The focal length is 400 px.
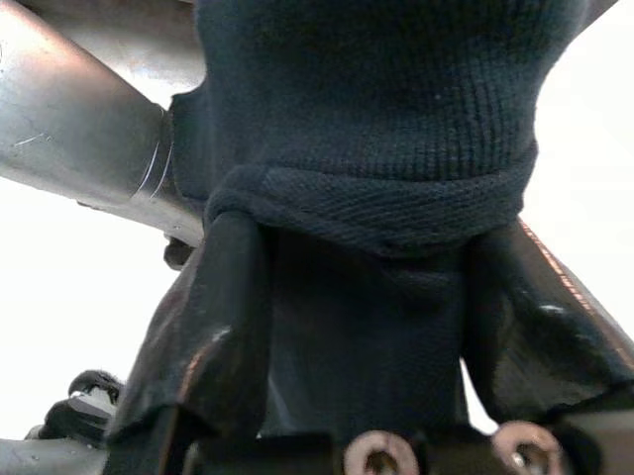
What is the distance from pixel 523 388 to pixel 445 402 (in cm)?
1.6

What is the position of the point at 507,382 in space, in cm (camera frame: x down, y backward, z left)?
(2.5, -6.6, -3.2)

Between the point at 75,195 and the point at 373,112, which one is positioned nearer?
the point at 373,112

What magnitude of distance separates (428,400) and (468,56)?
6.1 centimetres

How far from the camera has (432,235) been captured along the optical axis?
0.203ft

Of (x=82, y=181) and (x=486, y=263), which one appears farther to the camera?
(x=82, y=181)

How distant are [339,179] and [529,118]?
3.2 cm

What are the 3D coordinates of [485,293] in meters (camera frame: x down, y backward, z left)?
(0.010, -0.067, -0.028)

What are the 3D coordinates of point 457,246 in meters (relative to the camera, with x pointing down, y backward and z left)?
(0.002, -0.067, -0.024)

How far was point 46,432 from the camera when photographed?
426mm

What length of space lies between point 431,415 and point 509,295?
30 millimetres

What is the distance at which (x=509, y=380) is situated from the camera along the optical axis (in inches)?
2.57

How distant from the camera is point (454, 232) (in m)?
0.063

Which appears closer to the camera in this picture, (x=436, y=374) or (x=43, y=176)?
(x=436, y=374)

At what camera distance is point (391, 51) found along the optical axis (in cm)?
6.2

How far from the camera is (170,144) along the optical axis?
25.1cm

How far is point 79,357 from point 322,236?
708mm

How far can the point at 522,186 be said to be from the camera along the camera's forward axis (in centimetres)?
6.7

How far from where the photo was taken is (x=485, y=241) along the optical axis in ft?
0.219

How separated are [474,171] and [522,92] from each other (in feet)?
0.047

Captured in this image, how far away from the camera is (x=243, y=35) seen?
72 mm
